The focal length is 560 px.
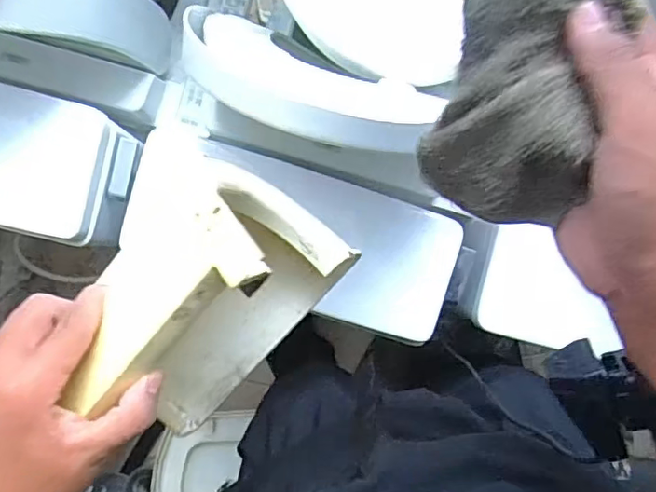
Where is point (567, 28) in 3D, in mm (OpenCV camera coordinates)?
(111, -100, 258)

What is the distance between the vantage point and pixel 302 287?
58.6 cm

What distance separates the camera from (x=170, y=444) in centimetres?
130.2

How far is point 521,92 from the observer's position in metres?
0.262

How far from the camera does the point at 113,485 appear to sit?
4.471ft

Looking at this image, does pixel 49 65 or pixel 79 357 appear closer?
pixel 79 357

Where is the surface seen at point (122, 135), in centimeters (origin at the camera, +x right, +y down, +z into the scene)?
(-27.8, -14.8, 78.7)

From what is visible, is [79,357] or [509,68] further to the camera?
[79,357]

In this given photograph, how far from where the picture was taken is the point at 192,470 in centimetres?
129.1

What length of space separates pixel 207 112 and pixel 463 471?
0.756m

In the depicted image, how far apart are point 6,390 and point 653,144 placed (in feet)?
1.111

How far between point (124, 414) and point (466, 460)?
0.225 metres

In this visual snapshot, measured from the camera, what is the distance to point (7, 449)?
0.979 ft

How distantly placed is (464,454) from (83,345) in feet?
0.853

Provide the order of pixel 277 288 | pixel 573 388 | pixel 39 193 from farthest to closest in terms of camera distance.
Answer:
1. pixel 39 193
2. pixel 277 288
3. pixel 573 388

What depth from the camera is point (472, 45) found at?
270mm

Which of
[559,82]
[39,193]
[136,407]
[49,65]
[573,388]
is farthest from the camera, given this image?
[49,65]

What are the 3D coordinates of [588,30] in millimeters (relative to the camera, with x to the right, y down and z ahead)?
(118, -97, 252)

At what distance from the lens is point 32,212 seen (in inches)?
28.80

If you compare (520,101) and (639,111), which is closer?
(639,111)

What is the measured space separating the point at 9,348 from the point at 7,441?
5.5 cm

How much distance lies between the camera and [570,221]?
291 mm

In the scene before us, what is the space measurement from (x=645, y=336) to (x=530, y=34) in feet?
0.520
